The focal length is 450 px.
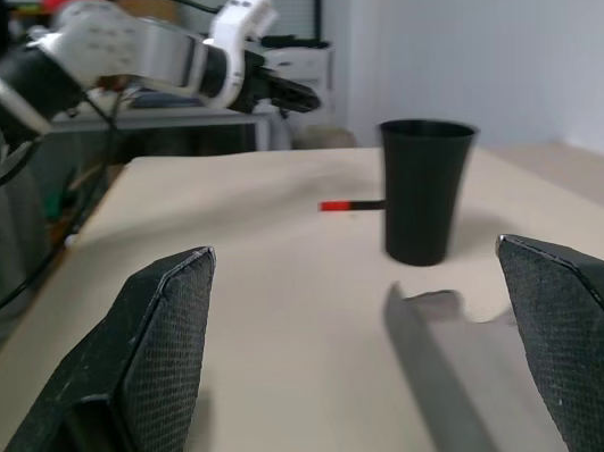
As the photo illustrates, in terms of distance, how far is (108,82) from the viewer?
0.381 m

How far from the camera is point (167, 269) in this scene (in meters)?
0.078

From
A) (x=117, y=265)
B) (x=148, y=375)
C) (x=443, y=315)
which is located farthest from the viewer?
(x=117, y=265)

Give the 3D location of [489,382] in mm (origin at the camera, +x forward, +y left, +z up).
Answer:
(251, -107, -89)

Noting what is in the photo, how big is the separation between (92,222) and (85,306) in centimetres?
17.5

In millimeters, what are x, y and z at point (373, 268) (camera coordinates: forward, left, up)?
(379, -61, -36)

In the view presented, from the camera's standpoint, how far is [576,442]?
2.83 inches

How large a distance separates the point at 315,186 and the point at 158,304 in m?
0.506

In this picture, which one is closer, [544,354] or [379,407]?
[544,354]

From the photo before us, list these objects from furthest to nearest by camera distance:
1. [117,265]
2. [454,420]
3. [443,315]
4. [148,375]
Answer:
1. [117,265]
2. [443,315]
3. [454,420]
4. [148,375]

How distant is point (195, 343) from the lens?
8.5 centimetres

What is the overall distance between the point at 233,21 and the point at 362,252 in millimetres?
255

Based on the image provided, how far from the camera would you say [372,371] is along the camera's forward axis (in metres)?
0.264

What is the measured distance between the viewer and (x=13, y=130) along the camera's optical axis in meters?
0.336

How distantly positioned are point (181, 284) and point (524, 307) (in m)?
0.067

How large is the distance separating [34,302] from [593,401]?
36.8 cm

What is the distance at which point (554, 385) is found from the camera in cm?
7.8

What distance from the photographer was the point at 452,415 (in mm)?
205

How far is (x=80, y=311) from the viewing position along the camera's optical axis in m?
0.326

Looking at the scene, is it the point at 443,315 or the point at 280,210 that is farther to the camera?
the point at 280,210

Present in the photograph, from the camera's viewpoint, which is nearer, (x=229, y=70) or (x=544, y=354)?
(x=544, y=354)

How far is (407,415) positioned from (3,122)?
1.116 ft

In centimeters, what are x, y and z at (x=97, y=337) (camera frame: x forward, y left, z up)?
(6.4, 2.9, -1.6)
